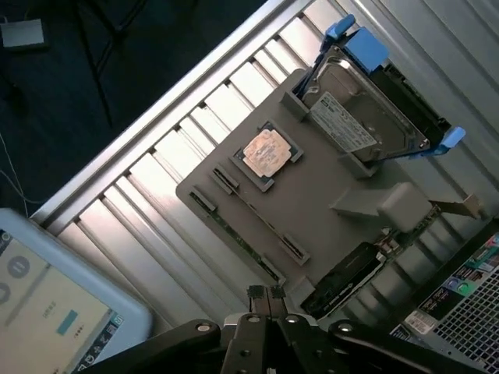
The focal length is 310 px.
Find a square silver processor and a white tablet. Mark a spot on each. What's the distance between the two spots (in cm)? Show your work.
Square silver processor: at (267, 153), depth ≈ 34.1 cm
White tablet: at (47, 311), depth ≈ 32.5 cm
Difference across the image ≈ 29.2 cm
Depth difference = 34.1 - 32.5 = 1.6 cm
Distance = sqrt(difference across the image^2 + depth difference^2) = sqrt(29.2^2 + 1.6^2) = 29.2 cm
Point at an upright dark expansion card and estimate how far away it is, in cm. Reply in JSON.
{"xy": [350, 273], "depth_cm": 29.2}
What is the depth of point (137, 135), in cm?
36.0
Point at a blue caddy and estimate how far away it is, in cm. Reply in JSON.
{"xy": [366, 117], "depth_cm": 24.3}
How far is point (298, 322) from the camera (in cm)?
10.5
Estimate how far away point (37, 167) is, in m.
1.170
